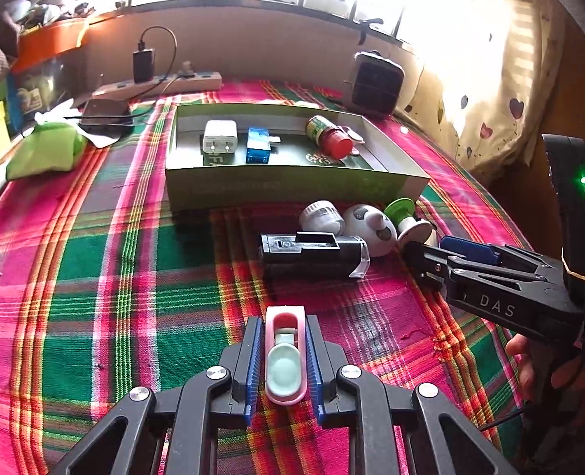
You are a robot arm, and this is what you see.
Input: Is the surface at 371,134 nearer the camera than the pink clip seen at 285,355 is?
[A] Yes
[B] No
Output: B
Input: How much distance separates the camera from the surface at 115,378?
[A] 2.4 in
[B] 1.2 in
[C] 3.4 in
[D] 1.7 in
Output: C
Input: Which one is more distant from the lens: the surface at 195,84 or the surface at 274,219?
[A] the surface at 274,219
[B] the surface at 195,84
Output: B
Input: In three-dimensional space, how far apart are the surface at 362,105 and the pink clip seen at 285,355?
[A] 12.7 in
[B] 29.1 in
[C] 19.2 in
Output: C
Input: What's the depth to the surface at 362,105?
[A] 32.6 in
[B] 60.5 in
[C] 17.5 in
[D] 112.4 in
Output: C
